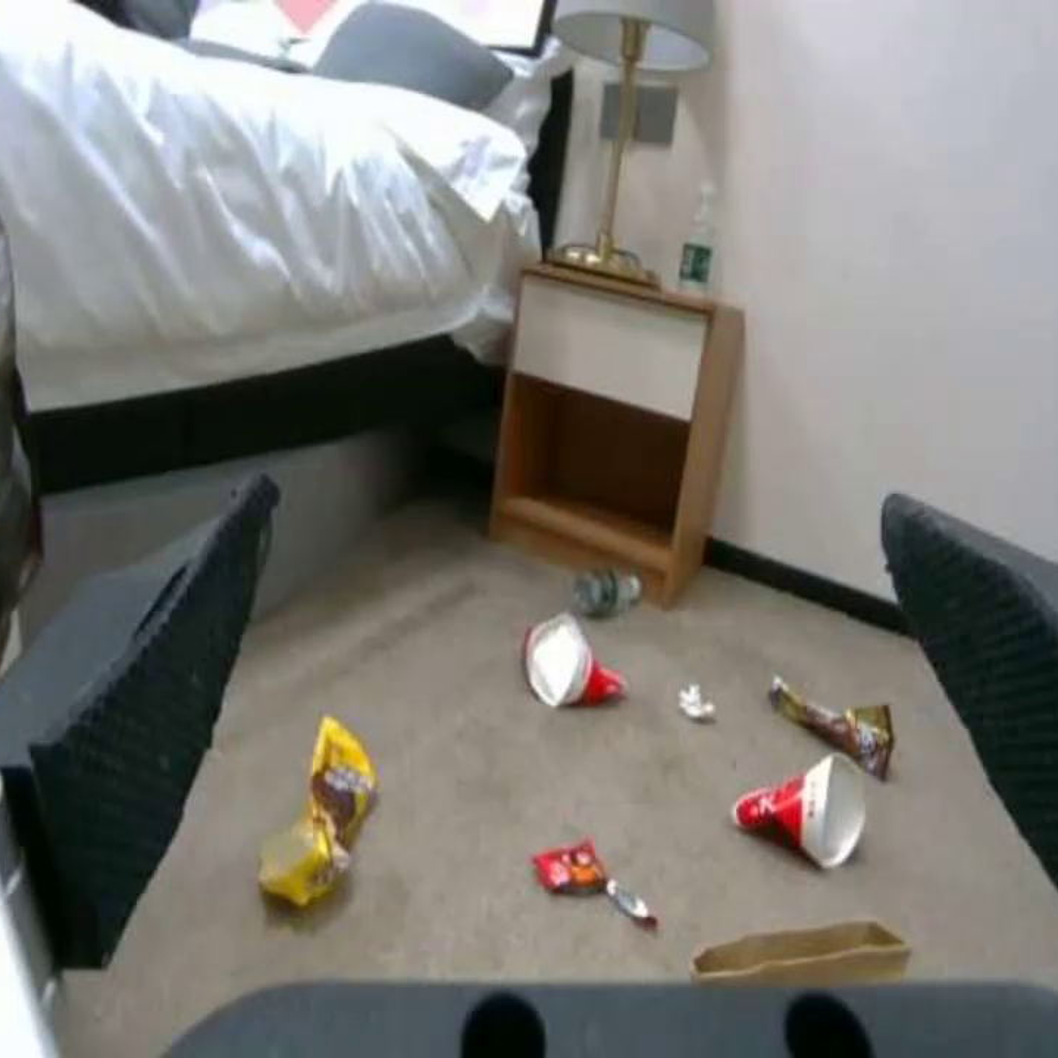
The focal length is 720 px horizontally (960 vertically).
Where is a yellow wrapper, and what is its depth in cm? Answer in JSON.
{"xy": [301, 857], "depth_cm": 60.4}
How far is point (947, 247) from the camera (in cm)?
128.3
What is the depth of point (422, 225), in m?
1.079
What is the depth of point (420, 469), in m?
1.594
